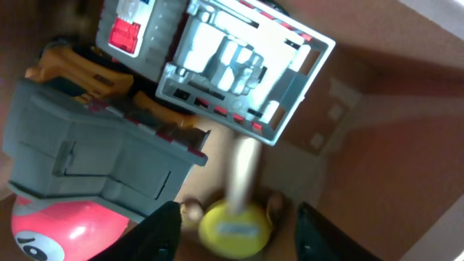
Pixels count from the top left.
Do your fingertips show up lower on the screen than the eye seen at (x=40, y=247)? no
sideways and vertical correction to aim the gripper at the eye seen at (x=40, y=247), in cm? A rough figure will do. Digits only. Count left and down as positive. 9, 3
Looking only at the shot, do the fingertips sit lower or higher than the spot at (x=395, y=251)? higher
